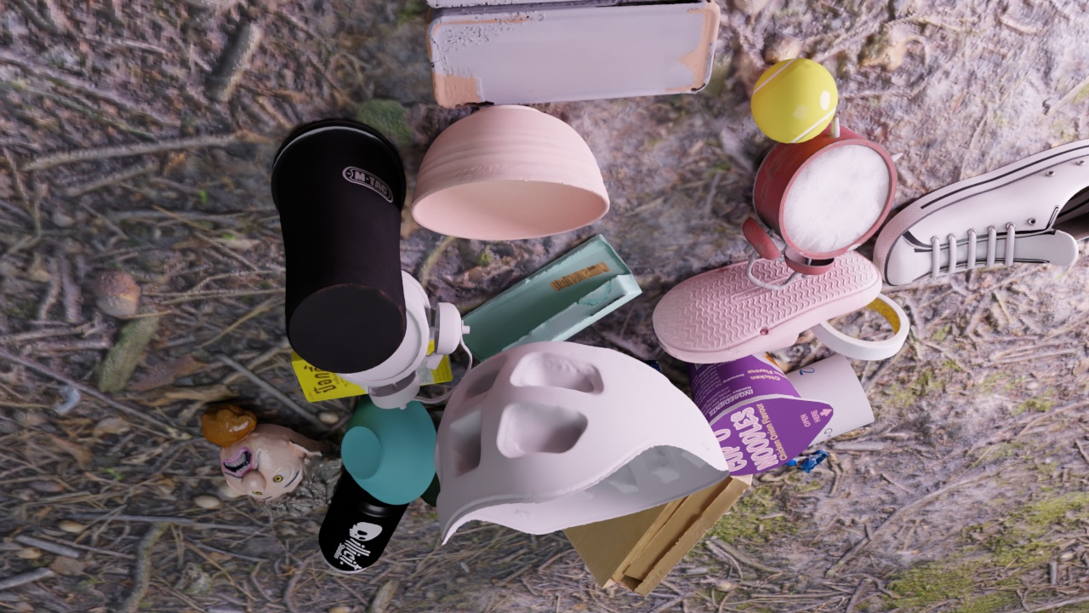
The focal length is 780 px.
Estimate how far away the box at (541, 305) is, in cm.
75.9
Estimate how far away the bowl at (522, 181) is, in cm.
60.4
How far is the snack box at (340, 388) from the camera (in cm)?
77.9
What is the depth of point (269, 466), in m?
0.791
